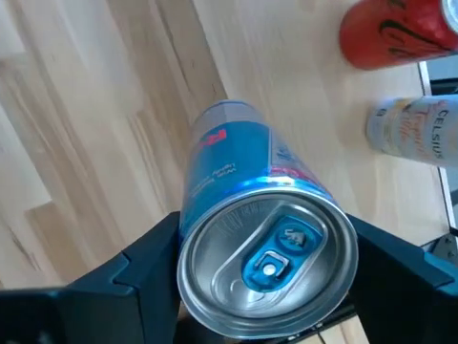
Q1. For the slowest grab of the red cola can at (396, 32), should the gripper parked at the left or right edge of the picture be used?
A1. left

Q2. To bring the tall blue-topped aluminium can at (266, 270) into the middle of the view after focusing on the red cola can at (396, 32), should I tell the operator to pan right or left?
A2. left

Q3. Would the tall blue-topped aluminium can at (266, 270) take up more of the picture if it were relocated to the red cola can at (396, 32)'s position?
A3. no

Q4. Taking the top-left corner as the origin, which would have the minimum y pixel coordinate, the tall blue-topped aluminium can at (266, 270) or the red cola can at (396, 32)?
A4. the red cola can

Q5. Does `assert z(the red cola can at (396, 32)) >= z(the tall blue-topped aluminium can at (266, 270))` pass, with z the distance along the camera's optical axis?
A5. yes

